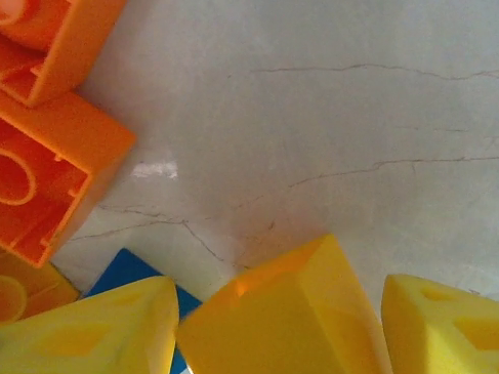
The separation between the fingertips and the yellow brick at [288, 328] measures 16 mm.
